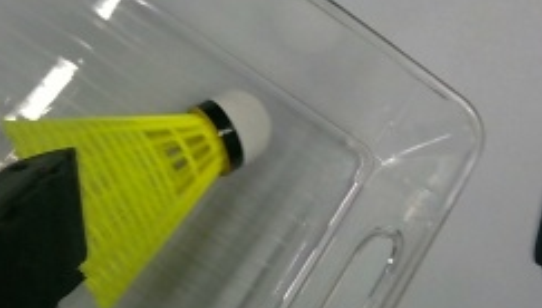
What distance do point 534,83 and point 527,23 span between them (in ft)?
0.089

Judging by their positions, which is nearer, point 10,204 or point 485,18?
point 10,204

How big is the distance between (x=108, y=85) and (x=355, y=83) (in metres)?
0.097

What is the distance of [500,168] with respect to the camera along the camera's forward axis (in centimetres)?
20.4

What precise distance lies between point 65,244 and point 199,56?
11.3cm

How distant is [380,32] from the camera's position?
20.0cm

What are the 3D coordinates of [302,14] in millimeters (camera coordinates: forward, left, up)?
(195, -13, 56)

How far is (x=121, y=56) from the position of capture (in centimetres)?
18.1

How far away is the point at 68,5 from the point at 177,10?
40mm

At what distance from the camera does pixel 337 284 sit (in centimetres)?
18.7

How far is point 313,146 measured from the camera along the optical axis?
7.50 inches

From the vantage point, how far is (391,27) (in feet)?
0.661

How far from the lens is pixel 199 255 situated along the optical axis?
0.178 m

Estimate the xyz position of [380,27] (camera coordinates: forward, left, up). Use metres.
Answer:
(0.201, -0.045, 0.052)

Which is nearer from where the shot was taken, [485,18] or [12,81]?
[12,81]

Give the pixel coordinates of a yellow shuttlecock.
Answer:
(161,164)

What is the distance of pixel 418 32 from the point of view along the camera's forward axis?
203mm

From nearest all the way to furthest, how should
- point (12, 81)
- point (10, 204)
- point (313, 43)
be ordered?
point (10, 204)
point (12, 81)
point (313, 43)
